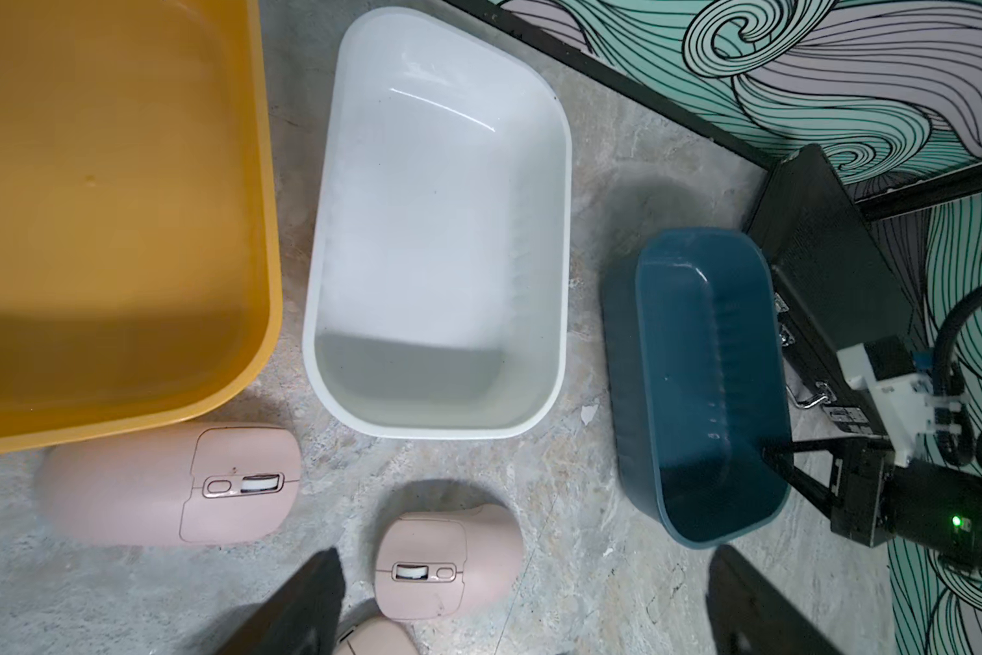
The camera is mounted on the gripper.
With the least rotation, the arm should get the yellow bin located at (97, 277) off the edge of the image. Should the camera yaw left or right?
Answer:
Right
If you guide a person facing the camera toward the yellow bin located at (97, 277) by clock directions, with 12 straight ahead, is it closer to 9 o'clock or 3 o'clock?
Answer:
3 o'clock
